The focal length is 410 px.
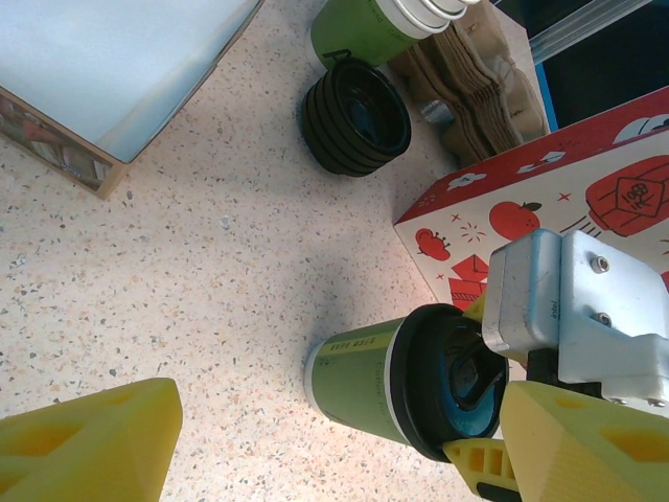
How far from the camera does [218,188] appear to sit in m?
0.290

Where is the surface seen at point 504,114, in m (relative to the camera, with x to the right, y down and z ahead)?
(0.172, -0.138, 0.410)

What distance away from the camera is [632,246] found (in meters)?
0.283

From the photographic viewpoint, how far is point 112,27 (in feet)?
0.780

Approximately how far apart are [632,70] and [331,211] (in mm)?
684

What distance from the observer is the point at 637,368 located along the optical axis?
0.386 ft

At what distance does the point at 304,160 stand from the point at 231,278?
0.410ft

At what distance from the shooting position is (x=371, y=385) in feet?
0.730

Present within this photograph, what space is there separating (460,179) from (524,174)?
0.088m

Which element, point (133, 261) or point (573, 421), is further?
point (133, 261)

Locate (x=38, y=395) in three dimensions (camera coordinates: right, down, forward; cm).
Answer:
(-14.8, 7.3, 20.2)

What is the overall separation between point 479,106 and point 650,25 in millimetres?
510

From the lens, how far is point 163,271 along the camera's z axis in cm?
25.3

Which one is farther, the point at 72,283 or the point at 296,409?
the point at 296,409

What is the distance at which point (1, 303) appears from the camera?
20.1 centimetres

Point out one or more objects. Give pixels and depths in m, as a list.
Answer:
- takeout coffee [353, 371]: 0.241 m

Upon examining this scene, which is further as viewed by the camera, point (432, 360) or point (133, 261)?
point (133, 261)

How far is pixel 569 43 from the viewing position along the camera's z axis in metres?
0.765
